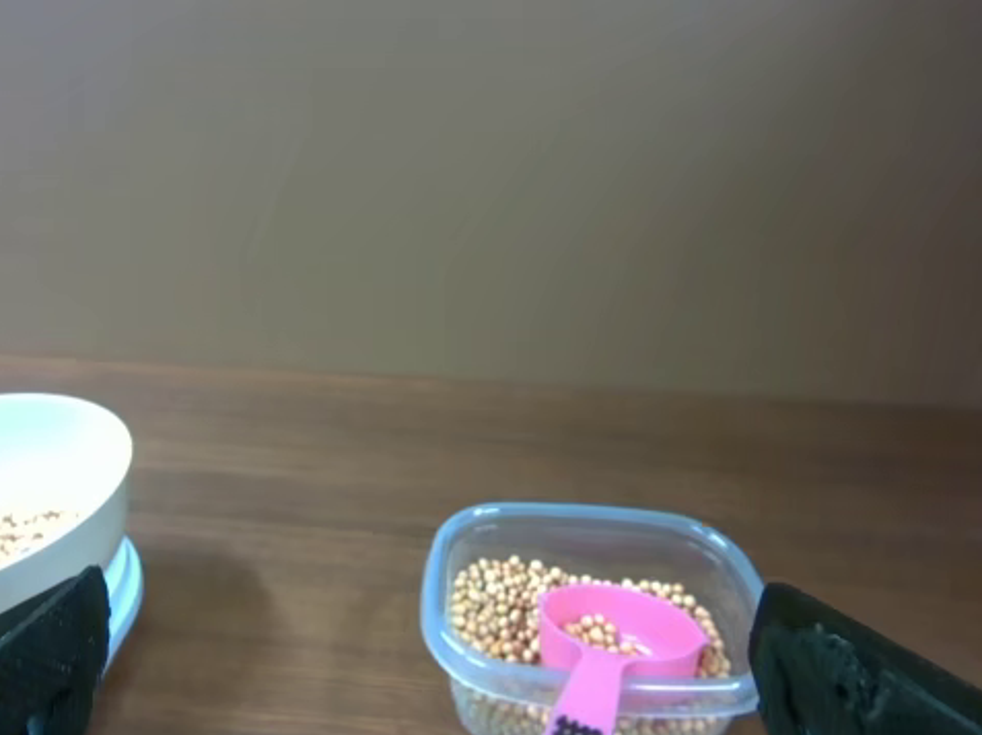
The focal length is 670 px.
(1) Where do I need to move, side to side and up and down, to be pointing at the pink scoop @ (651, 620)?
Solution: 0.109 meters to the right and 0.182 meters down
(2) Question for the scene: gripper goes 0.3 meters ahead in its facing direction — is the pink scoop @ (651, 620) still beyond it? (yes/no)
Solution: No
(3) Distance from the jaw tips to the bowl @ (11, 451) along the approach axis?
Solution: Roughly 0.262 meters
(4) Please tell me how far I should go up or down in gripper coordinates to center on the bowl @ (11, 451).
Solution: 0.135 meters down
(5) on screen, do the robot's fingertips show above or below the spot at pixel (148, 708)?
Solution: Above
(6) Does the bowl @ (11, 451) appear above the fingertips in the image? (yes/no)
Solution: Yes
